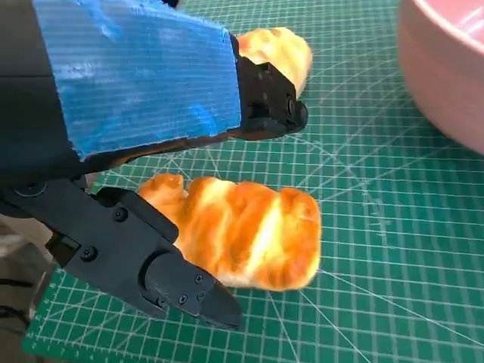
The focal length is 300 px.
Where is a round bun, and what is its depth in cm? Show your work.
Location: (276, 53)
Edges: (251, 31), (308, 73)
Size in pixels = √((308 - 251)² + (73 - 31)²) = 71 px
Actual size ≈ 5.5 cm
Depth = focal length · actual size / size in pixels = 300 · 5.5 / 71 = 23.2 cm
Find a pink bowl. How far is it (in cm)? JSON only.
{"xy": [446, 68], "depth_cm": 14.5}
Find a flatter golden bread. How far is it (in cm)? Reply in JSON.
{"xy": [242, 231], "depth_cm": 14.7}
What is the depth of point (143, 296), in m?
0.09
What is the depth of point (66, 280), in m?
0.19
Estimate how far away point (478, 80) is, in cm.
13.3
